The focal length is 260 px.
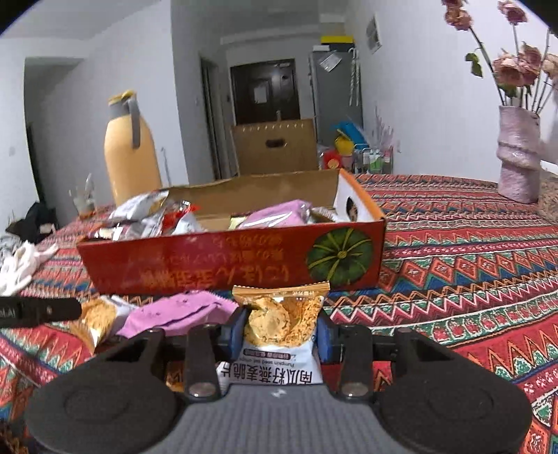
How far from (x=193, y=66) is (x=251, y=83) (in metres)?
1.748

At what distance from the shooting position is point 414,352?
0.236 feet

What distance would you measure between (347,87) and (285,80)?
202.6 cm

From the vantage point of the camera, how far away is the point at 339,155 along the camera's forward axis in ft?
6.140

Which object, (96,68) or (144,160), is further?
(96,68)

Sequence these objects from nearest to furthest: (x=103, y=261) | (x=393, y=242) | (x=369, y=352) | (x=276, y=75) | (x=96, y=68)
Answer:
1. (x=369, y=352)
2. (x=103, y=261)
3. (x=393, y=242)
4. (x=96, y=68)
5. (x=276, y=75)

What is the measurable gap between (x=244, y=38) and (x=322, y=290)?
4928 millimetres

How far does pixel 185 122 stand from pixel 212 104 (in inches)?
45.17

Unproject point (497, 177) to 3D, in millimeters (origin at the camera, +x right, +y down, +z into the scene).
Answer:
(771, -265, 651)

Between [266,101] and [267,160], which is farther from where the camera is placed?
[266,101]

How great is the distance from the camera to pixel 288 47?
11.664 feet

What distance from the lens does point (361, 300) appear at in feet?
0.731

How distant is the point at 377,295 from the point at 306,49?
4.946 metres

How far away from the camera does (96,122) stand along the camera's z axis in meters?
2.331

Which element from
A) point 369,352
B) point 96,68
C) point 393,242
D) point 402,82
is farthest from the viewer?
point 96,68

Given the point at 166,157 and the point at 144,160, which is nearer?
the point at 144,160

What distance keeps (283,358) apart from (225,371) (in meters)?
0.028

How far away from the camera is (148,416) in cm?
4.3

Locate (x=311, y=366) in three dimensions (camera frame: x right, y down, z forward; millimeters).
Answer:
(15, 53, 112)

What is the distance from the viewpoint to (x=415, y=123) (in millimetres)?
1304

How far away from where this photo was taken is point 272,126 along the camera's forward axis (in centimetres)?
112.3

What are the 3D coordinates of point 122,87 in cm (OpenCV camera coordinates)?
(-182.9, -191.6, 214.3)

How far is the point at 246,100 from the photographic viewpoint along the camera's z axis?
13.722 ft
